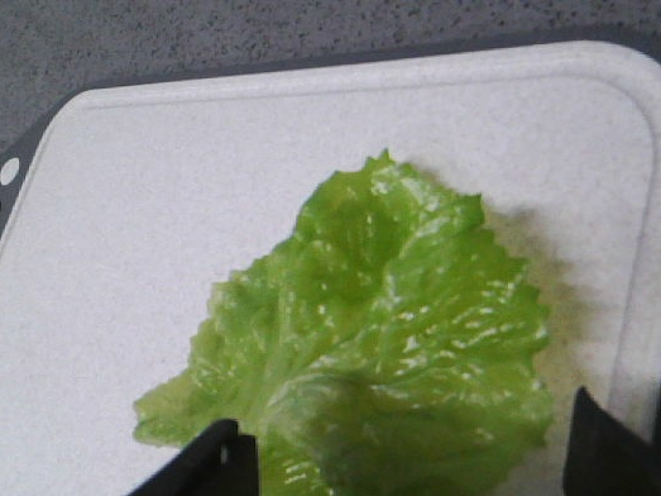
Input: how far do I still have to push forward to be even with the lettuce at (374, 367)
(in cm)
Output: 3.0 cm.
